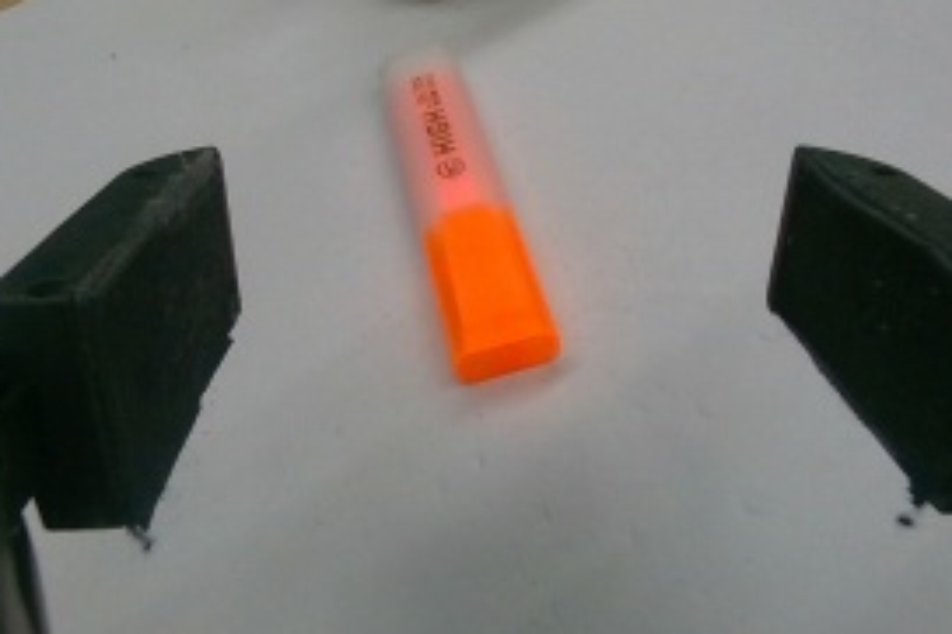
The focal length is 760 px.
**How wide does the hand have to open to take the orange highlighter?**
2.2 centimetres

